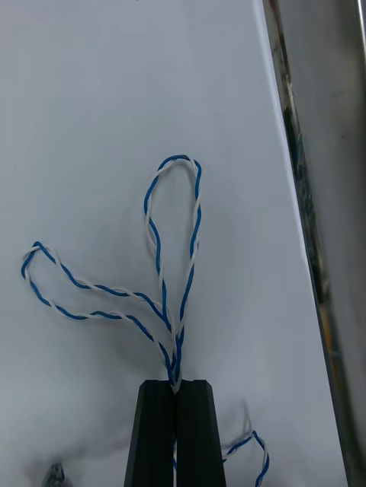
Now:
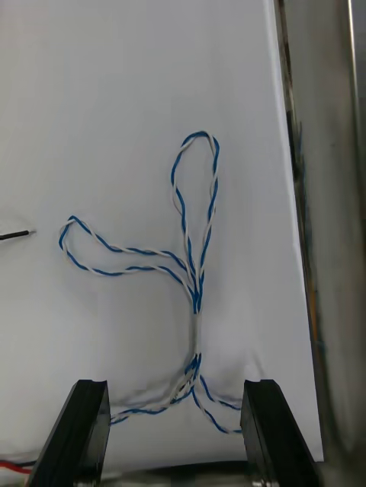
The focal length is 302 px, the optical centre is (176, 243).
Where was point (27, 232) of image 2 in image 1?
out of view
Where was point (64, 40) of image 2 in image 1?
[15, 30]
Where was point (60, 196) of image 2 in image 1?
[22, 217]
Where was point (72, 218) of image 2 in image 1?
[37, 244]
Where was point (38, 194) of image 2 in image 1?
out of view
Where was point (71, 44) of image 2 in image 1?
[24, 34]
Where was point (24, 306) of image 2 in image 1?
out of view
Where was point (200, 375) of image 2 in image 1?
hidden
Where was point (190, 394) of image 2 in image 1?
hidden
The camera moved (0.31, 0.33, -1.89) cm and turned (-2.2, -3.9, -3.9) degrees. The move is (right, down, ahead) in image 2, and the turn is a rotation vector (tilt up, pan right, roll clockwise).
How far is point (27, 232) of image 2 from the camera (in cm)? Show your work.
Same point in image 1: out of view, so can't triangulate
Estimated depth ≈ 12.9 cm
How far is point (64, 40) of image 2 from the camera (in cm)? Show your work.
Same point in image 1: (15, 30)
Lens distortion: too large to triangulate
Estimated depth ≈ 11.3 cm
